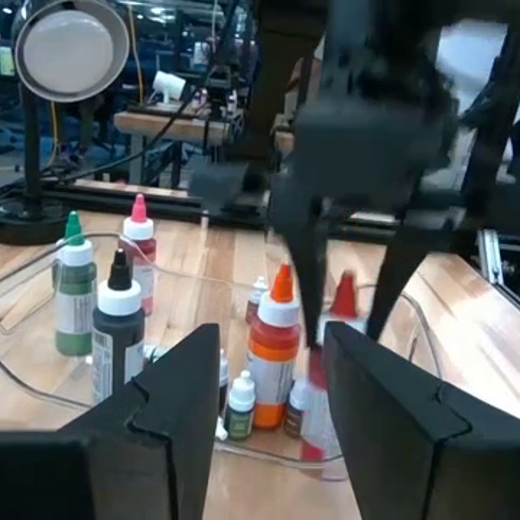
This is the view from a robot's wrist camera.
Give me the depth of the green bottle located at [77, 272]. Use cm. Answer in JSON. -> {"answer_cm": 36.5}
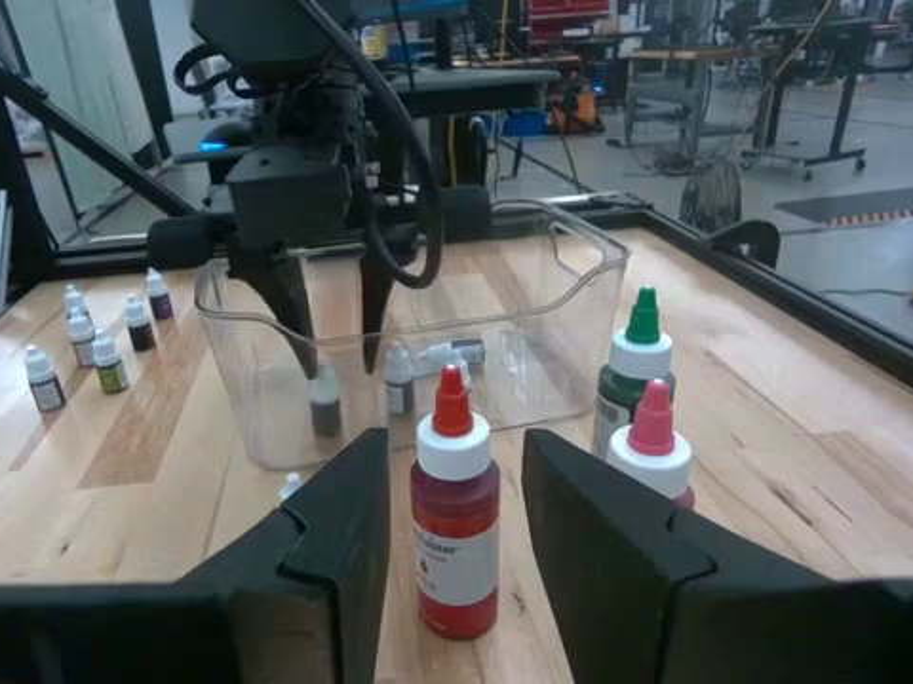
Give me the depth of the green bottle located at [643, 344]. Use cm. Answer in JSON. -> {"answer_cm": 28.2}
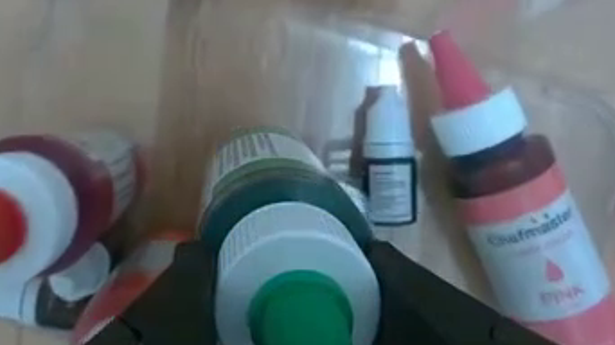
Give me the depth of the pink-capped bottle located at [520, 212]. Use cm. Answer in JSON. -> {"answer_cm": 18.4}
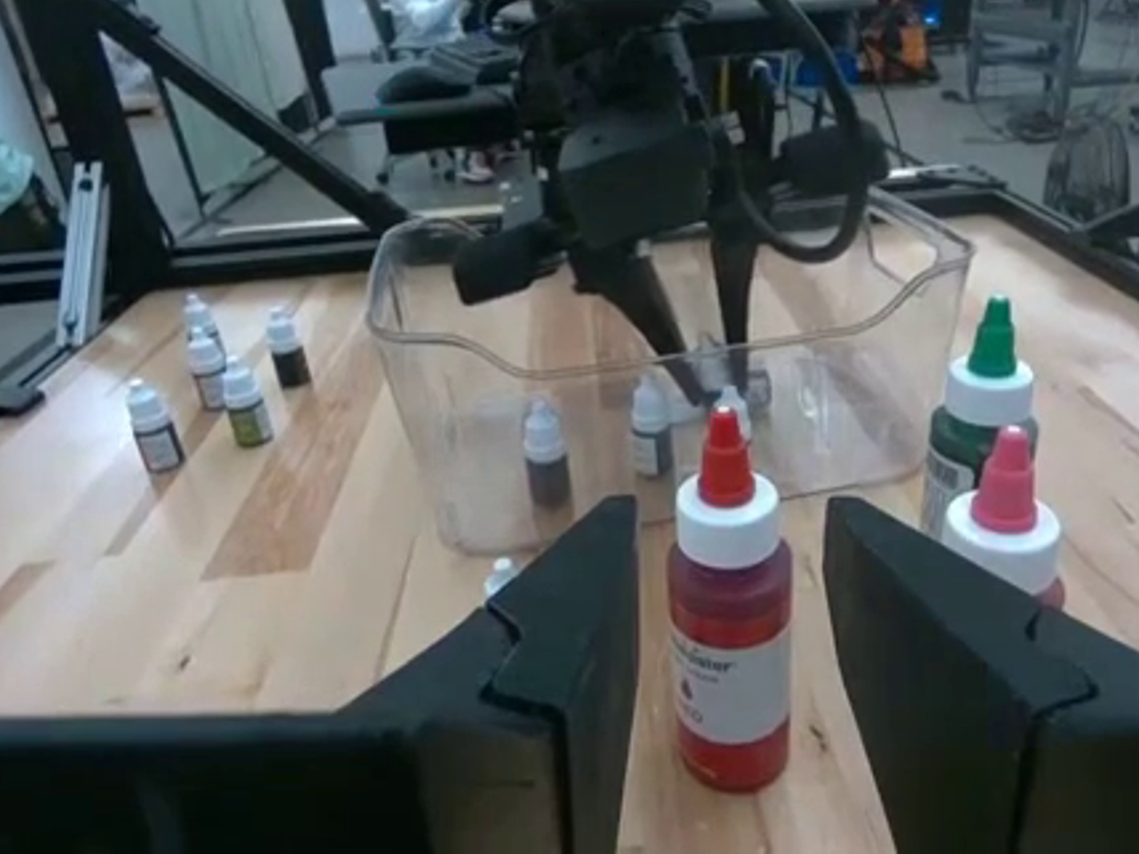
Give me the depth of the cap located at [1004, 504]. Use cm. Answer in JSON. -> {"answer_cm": 21.6}
